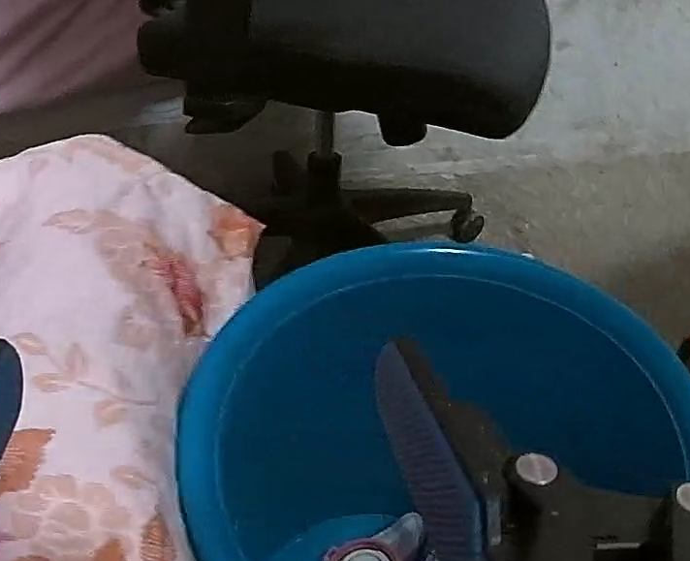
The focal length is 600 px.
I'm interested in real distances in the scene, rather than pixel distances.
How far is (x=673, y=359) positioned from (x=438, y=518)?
0.273 m

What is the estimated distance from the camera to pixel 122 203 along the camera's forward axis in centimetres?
27.7

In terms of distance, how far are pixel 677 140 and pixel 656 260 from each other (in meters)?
0.536

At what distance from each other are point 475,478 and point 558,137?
141.1 centimetres

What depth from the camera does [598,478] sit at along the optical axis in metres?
0.315

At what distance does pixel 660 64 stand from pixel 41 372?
1.552 m

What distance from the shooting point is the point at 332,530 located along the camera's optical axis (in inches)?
18.72

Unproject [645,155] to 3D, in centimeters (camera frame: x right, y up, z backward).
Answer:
(85.7, 30.3, -148.3)

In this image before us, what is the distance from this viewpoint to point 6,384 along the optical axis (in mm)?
99

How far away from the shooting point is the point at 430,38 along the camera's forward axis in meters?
0.507

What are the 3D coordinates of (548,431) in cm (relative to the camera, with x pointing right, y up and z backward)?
(13.5, -9.8, -36.3)

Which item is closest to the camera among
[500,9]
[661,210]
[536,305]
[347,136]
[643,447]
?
[643,447]

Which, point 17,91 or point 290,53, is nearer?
point 290,53

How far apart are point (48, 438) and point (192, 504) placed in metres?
0.065

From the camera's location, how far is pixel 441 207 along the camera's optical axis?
1.078 meters

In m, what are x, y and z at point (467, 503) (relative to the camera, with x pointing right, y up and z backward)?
(0.019, -0.032, -0.082)

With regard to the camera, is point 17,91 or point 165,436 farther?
point 17,91

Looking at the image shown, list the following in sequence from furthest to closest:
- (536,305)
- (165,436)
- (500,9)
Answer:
(500,9), (536,305), (165,436)

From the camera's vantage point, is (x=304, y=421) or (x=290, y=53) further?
(x=290, y=53)

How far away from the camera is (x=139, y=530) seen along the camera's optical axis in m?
0.162

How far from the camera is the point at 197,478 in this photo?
0.220 meters

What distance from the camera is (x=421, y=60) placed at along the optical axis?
0.471 meters

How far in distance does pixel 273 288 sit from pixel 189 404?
8.9 centimetres
